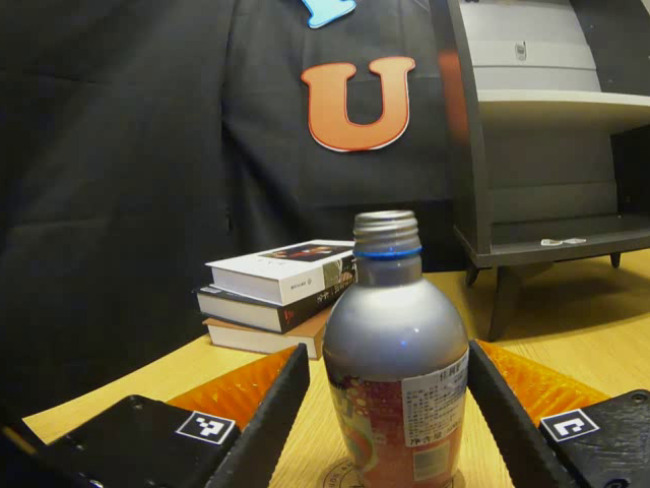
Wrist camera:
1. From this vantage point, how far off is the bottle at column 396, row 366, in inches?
around 4.3 in
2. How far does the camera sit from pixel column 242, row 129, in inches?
around 33.3 in
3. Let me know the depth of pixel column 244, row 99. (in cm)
around 83.7 cm
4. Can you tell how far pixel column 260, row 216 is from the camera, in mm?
around 885 mm
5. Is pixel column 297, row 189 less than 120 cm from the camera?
yes
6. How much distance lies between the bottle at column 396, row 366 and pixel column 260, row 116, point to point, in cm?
around 88.0 cm
